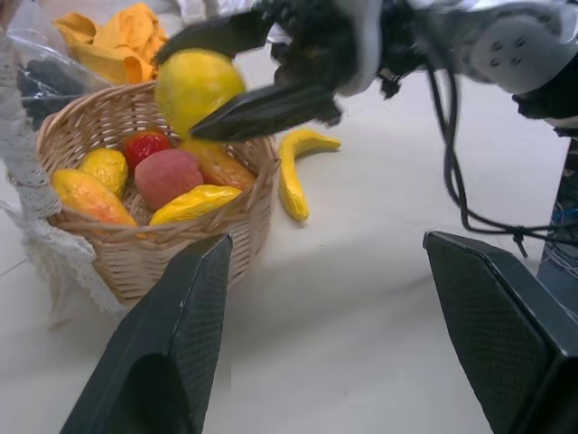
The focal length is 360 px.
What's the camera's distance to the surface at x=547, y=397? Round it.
approximately 6 cm

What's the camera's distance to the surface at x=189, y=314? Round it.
approximately 7 cm

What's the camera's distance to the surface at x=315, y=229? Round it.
approximately 37 cm

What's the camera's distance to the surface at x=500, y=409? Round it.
approximately 7 cm

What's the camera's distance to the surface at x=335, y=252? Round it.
approximately 35 cm

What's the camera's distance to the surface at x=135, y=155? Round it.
approximately 36 cm

